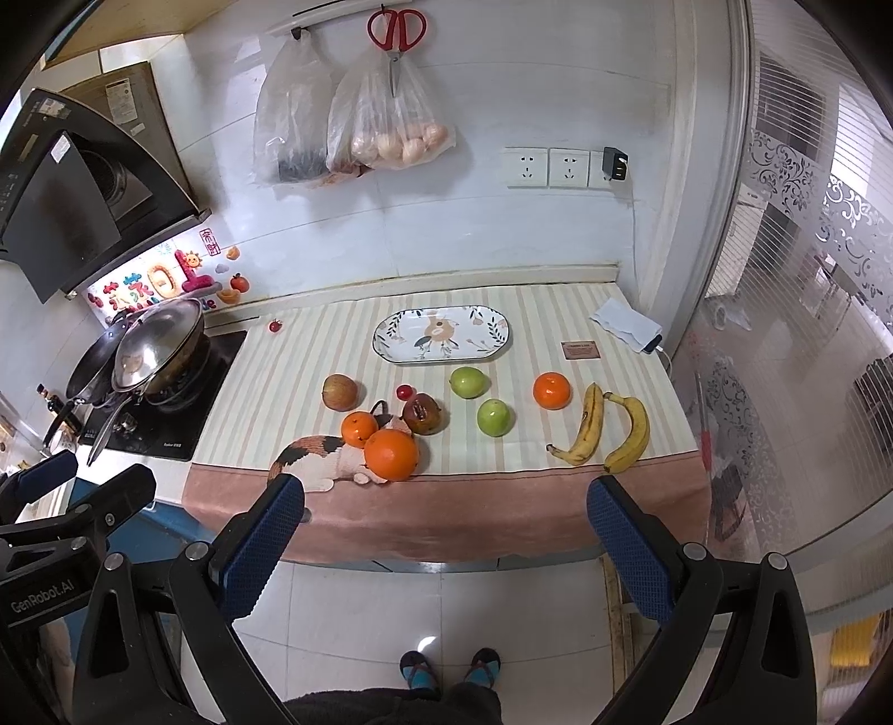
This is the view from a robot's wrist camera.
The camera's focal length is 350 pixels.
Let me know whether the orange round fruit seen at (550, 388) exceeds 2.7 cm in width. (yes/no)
yes

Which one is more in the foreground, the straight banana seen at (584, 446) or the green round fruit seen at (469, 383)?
the straight banana

